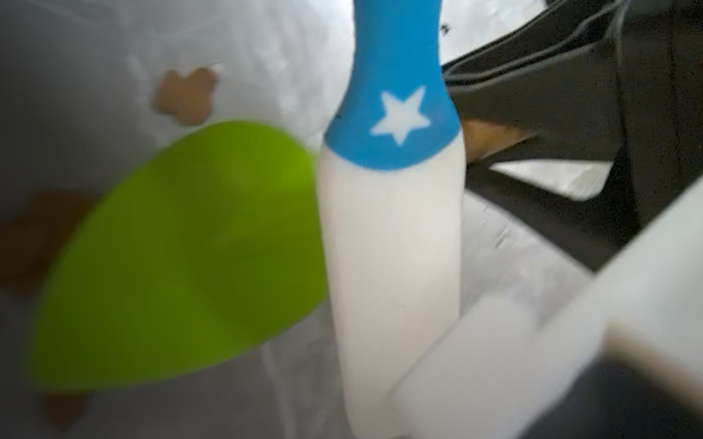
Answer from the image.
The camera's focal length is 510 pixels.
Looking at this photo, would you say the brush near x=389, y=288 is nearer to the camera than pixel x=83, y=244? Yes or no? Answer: Yes
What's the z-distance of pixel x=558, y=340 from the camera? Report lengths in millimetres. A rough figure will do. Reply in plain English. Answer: About 69 mm from the camera.
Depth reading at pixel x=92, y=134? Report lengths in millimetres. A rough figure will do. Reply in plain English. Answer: It's roughly 235 mm from the lens.
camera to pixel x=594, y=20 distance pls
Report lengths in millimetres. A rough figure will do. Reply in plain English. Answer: About 107 mm.
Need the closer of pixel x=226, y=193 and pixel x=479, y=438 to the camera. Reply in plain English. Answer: Pixel x=479, y=438, it seems.
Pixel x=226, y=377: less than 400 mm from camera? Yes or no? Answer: Yes
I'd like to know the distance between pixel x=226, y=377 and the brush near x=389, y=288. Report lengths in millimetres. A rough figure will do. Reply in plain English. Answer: approx 185 mm
